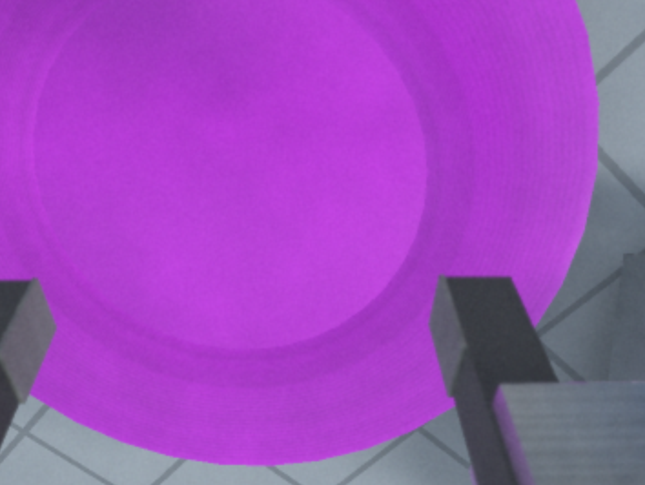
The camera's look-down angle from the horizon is 66°.
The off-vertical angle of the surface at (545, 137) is 81°.
